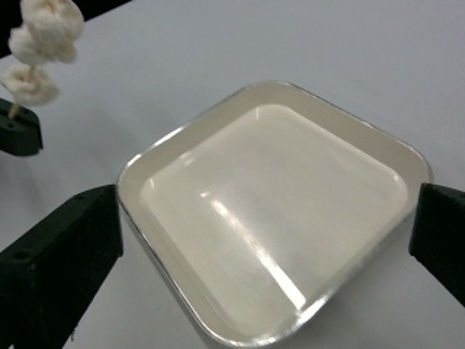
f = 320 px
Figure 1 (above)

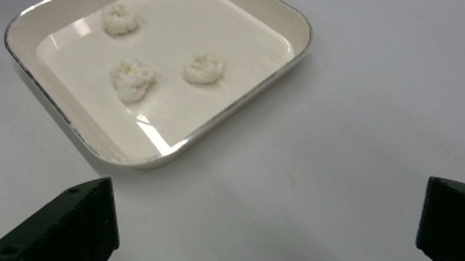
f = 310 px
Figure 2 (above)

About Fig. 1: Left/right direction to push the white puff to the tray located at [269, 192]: right.
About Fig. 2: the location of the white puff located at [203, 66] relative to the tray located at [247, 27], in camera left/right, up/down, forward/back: 0.027 m left, 0.036 m down and 0.030 m back
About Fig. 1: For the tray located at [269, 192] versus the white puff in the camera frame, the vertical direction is down.
